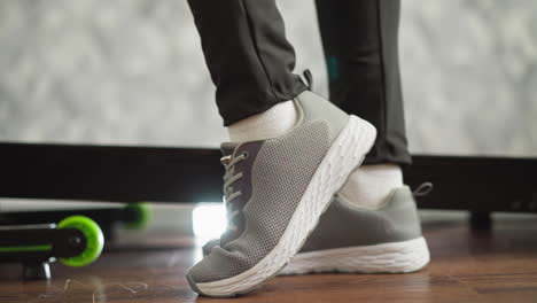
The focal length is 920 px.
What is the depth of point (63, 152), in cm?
144.6
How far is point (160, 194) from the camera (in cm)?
145.9
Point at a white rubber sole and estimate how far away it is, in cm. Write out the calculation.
Position in the image: (304, 211)
Opposite edges: (226, 296), (373, 126)
Apparent span = sqrt((373 - 226)**2 + (296 - 126)**2) = 225 px
Real span ~ 25.4 cm
Depth = focal length * real span / apparent span = 920 * 25.4 / 225 = 103.9 cm
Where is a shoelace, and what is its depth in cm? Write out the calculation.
Position in the image: (228, 186)
Opposite edges: (231, 230), (232, 157)
Apparent span = sqrt((232 - 231)**2 + (230 - 157)**2) = 73 px
Real span ~ 8.3 cm
Depth = focal length * real span / apparent span = 920 * 8.3 / 73 = 104.6 cm
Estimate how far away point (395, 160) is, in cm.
117.5
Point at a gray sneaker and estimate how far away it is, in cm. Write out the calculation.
Position in the image: (362, 239)
Opposite edges: (203, 253), (419, 230)
Apparent span = sqrt((419 - 203)**2 + (253 - 230)**2) = 217 px
Real span ~ 27.4 cm
Depth = focal length * real span / apparent span = 920 * 27.4 / 217 = 116.2 cm
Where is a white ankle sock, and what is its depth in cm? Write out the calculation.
Position in the image: (264, 124)
Opposite edges: (230, 137), (295, 113)
Apparent span = sqrt((295 - 230)**2 + (137 - 113)**2) = 69 px
Real span ~ 7.9 cm
Depth = focal length * real span / apparent span = 920 * 7.9 / 69 = 105.3 cm
